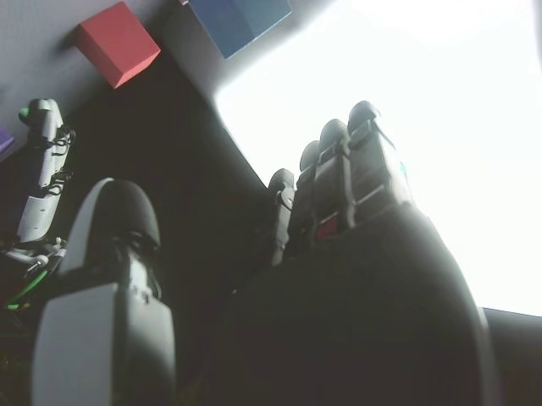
what is distance of the point at (129, 31) to the camera
Round it.
=> 34 cm.
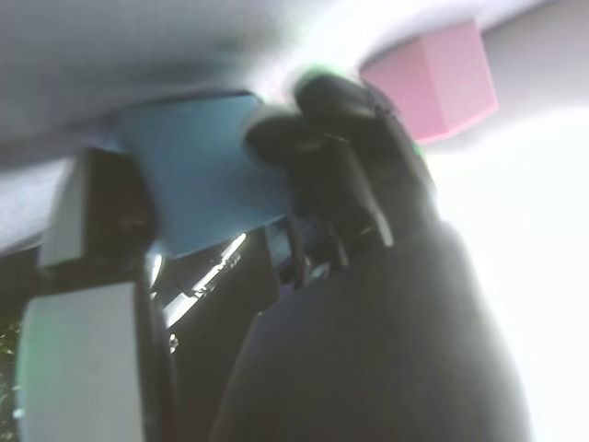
what is distance of the point at (414, 68) to the camera
Round it.
=> 21 cm.
